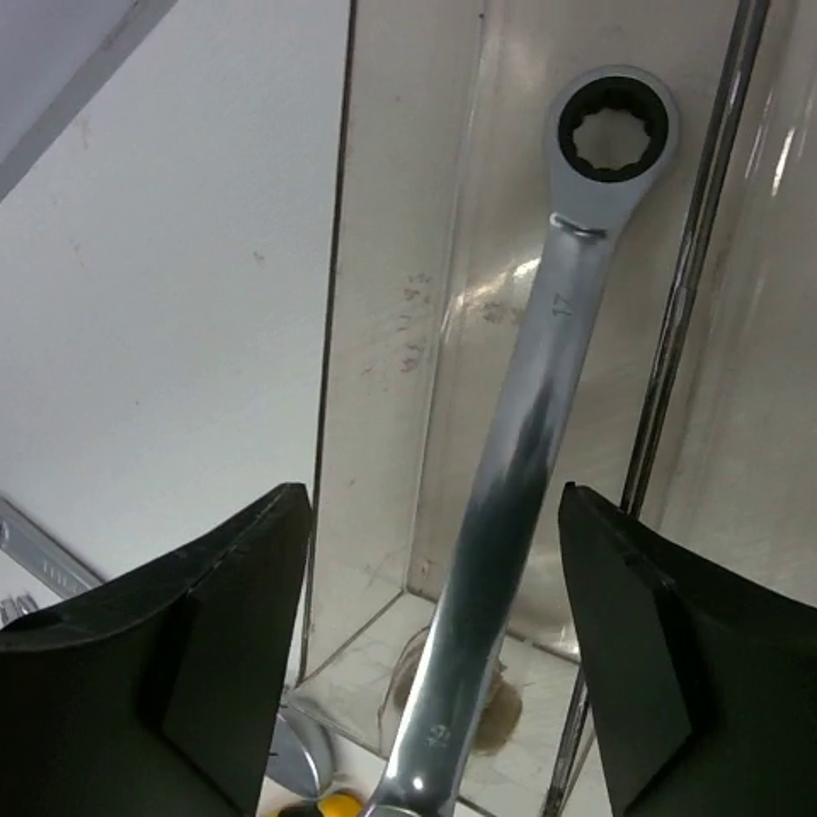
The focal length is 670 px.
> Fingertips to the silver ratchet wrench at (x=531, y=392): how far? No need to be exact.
Estimated at 38 millimeters.
